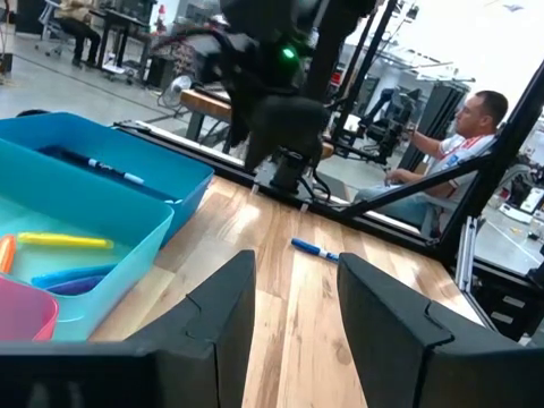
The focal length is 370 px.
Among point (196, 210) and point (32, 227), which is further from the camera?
point (196, 210)

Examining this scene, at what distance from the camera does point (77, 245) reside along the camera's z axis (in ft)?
1.239

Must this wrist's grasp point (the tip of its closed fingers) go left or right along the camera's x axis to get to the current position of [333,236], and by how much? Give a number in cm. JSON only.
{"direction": "right", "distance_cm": 10.6}

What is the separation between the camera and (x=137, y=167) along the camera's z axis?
0.581 m

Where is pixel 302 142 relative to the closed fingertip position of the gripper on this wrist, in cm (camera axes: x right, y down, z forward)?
(1.9, -7.9, 24.3)

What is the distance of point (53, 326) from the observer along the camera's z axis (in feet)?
0.761

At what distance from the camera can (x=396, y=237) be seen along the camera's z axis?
766mm

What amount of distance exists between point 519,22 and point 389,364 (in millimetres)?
4365

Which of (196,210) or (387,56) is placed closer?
(196,210)

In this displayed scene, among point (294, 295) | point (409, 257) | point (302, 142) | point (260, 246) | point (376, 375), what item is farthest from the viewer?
point (409, 257)

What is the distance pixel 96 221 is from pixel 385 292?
15.73 inches

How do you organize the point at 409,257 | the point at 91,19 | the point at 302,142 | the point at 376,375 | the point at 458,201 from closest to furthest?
the point at 376,375 < the point at 302,142 < the point at 409,257 < the point at 458,201 < the point at 91,19

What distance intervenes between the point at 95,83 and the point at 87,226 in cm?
460.4

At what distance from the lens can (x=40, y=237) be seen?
361 mm

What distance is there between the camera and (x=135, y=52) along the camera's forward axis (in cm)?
466.1

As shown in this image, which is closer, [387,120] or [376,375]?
[376,375]

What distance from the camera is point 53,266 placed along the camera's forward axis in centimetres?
34.5

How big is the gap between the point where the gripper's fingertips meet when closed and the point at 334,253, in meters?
0.522

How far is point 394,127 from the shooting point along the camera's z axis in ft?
10.019

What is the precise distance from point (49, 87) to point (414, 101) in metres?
3.459

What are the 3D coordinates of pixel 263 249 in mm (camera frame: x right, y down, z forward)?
(-12, 68, 540)

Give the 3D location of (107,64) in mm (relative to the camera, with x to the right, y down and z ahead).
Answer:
(-2096, -1780, 4651)

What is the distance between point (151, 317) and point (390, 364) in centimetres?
30.3

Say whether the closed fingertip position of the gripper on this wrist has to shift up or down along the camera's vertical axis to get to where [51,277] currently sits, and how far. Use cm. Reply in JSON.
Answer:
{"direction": "down", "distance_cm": 4.4}

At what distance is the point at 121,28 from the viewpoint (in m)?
4.536

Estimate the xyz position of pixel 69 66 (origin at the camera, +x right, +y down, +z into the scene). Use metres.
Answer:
(-2.665, -1.814, 4.807)

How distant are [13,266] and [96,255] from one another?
76 mm
